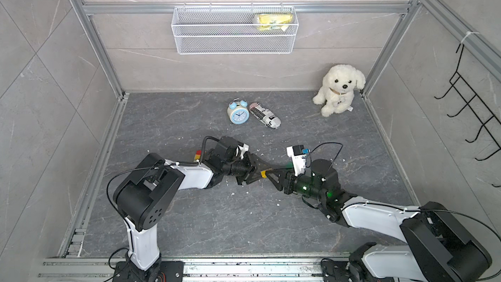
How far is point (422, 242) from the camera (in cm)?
43.5
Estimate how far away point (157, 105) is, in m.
1.182
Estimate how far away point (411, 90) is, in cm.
99.2
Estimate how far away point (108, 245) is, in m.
0.810
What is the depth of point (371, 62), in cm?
114.6
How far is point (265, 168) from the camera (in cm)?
84.3
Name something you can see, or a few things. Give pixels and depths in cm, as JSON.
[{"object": "white plush dog", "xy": [336, 93], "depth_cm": 106.1}, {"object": "blue alarm clock", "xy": [238, 111], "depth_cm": 106.2}]
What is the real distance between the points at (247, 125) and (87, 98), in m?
0.651
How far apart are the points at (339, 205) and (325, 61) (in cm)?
69.5
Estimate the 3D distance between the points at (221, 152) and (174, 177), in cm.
25.1
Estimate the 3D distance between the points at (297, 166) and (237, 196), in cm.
25.4
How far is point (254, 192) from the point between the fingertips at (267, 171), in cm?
9.9
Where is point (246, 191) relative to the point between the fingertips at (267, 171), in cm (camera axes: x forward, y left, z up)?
3.6, 7.0, -7.9
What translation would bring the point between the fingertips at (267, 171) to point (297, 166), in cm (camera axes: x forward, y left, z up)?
-10.0, -7.6, 3.7
